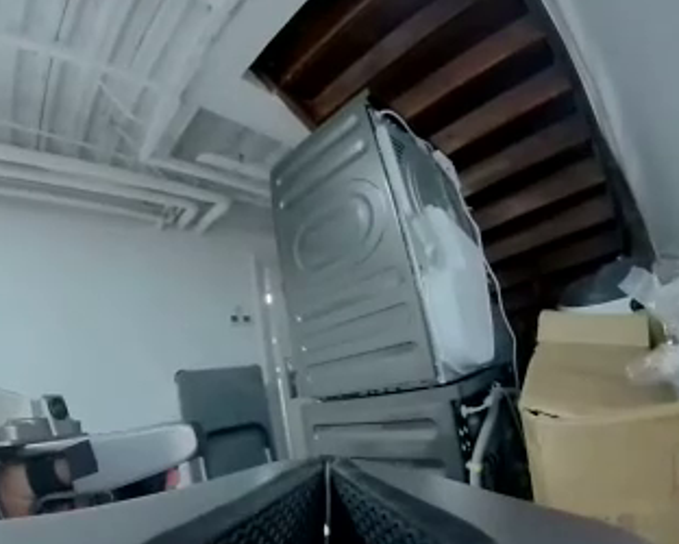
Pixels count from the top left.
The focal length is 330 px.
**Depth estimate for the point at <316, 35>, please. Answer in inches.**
56.0in

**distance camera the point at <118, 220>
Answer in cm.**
212.1cm

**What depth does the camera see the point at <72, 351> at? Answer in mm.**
1615mm

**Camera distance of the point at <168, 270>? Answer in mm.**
2252mm

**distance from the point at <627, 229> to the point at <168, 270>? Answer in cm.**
310.1cm

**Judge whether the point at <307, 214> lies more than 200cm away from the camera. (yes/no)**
no

